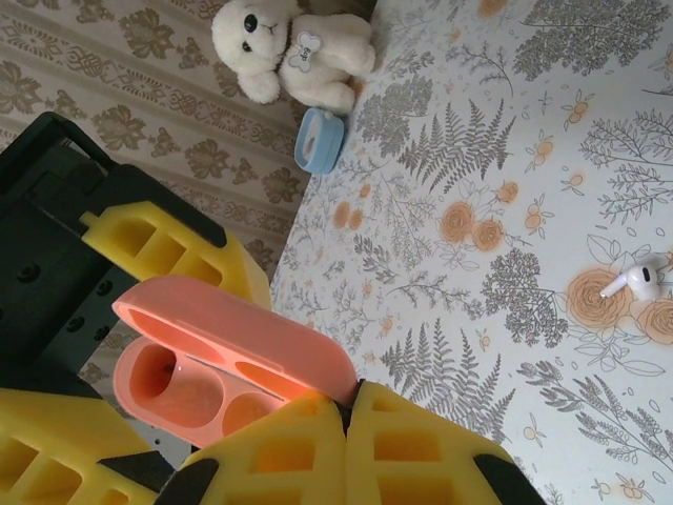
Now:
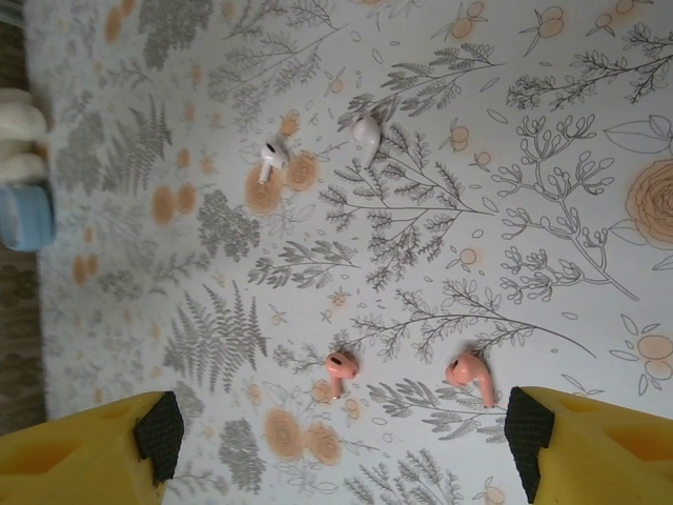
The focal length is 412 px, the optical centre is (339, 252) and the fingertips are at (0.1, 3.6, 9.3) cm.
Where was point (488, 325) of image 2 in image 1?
out of view
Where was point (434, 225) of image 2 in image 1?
out of view
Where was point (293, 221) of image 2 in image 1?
[619, 363]
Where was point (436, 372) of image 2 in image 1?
out of view
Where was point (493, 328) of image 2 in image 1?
out of view
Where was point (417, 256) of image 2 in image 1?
out of view
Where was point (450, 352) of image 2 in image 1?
out of view
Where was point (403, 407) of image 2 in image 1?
out of view
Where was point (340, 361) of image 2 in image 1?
out of view
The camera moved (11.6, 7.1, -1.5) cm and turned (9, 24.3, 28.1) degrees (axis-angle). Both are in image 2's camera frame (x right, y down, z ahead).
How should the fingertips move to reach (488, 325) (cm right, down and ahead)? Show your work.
Match in image 1: out of view, so can't triangulate
Estimated depth ≈ 22.6 cm
Right of the camera = (x − centre x) × depth ÷ focal length = (488 − 339) × 22.6 ÷ 412 = 8.2 cm
Down from the camera = (y − centre y) × depth ÷ focal length = (325 − 252) × 22.6 ÷ 412 = 4.0 cm
From the fingertips = (right, down, depth) − fingertips = (8.2, 4.0, 22.6) − (0.1, 3.6, 9.3) = (8.1, 0.4, 13.3) cm
Would closing now pinch that exact spot? no
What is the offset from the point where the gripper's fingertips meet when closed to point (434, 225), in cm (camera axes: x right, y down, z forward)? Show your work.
Match in image 1: out of view, so can't triangulate
Estimated depth ≈ 24.3 cm
Right of the camera = (x − centre x) × depth ÷ focal length = (434 − 339) × 24.3 ÷ 412 = 5.6 cm
Down from the camera = (y − centre y) × depth ÷ focal length = (225 − 252) × 24.3 ÷ 412 = -1.6 cm
From the fingertips = (right, down, depth) − fingertips = (5.6, -1.6, 24.3) − (0.1, 3.6, 9.3) = (5.5, -5.2, 15.0) cm
Would closing now pinch that exact spot? no
